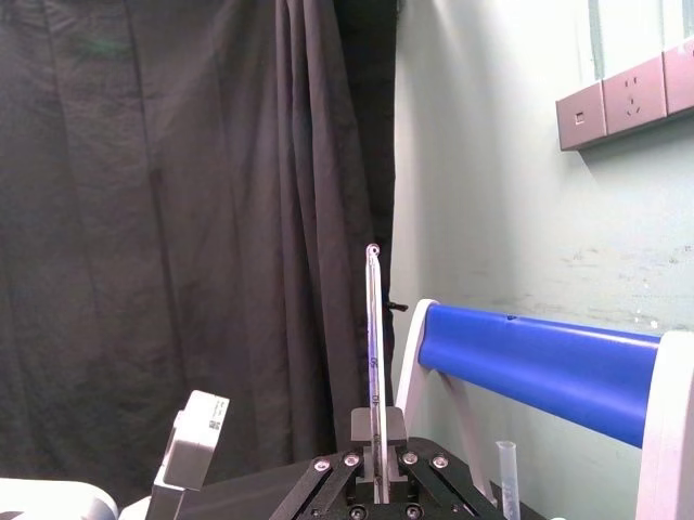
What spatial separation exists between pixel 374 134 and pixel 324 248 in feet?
1.43

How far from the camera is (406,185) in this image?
4.174 ft

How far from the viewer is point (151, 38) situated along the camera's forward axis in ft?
3.50

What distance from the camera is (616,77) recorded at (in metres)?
0.62

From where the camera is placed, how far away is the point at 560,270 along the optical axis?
788mm

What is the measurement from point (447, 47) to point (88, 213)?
3.183ft

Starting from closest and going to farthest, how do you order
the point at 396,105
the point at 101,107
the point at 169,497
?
the point at 169,497 → the point at 101,107 → the point at 396,105

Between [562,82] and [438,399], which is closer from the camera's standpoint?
[562,82]

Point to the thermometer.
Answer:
(373, 348)

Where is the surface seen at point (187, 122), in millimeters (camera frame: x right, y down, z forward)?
(-417, -367, 1081)

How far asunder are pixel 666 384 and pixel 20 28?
1.40 meters

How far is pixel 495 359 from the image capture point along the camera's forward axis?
387mm

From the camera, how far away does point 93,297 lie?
1049 millimetres

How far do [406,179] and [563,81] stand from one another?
57.0 cm

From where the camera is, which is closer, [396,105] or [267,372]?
[267,372]

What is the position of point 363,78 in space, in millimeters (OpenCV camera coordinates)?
(34, -508, 1145)

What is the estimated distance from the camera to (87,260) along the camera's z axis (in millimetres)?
1045

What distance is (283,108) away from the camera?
1015 mm
